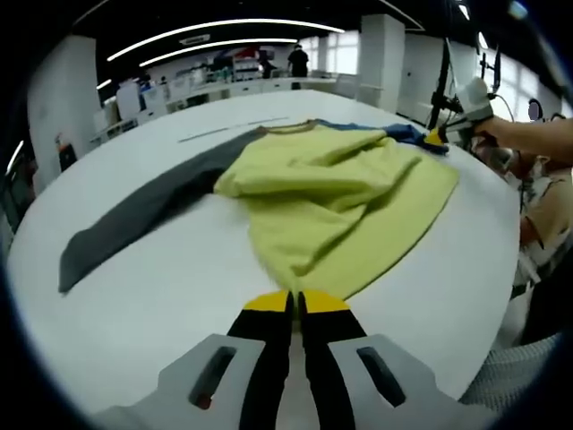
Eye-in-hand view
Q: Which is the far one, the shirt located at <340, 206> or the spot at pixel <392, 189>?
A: the spot at pixel <392, 189>
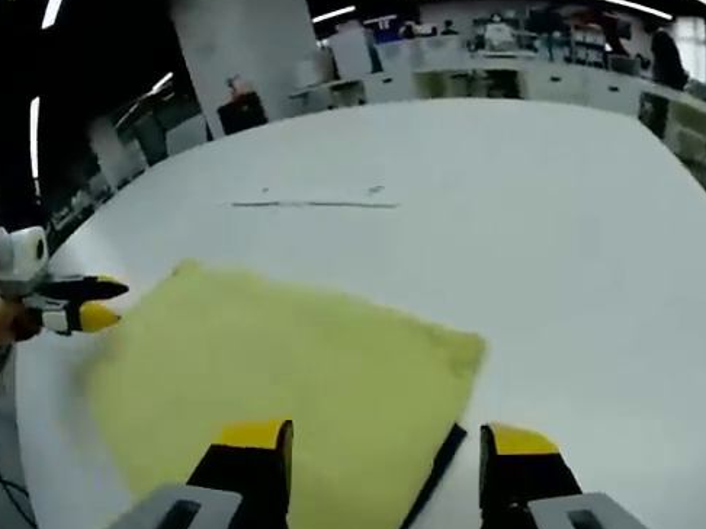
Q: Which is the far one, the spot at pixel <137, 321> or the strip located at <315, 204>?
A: the strip located at <315, 204>
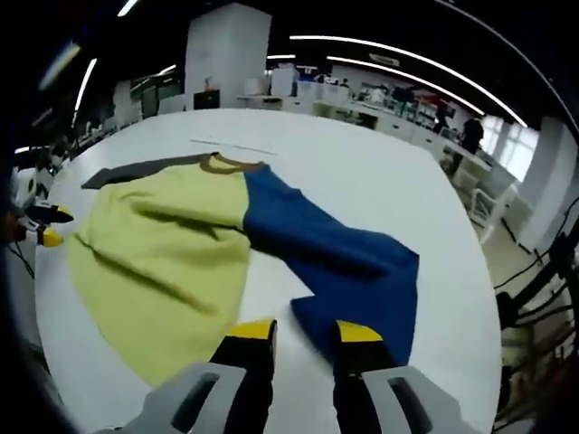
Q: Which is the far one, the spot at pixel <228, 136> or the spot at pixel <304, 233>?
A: the spot at pixel <228, 136>
